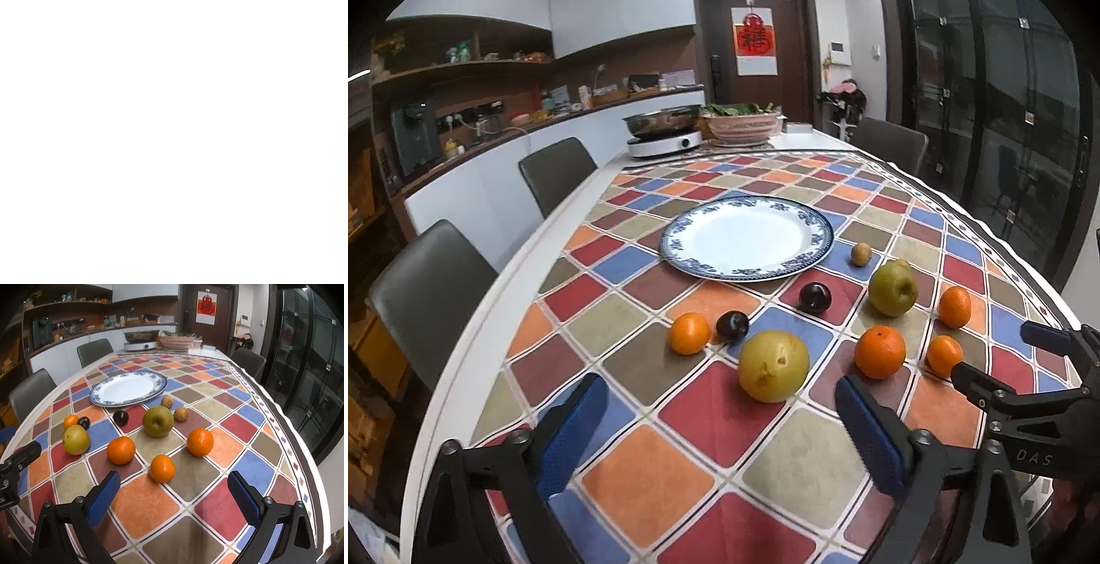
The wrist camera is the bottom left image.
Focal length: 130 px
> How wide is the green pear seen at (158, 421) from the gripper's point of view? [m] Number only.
0.049
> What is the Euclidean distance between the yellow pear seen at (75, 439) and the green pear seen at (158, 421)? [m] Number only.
0.128
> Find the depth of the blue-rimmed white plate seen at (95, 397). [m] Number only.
0.288
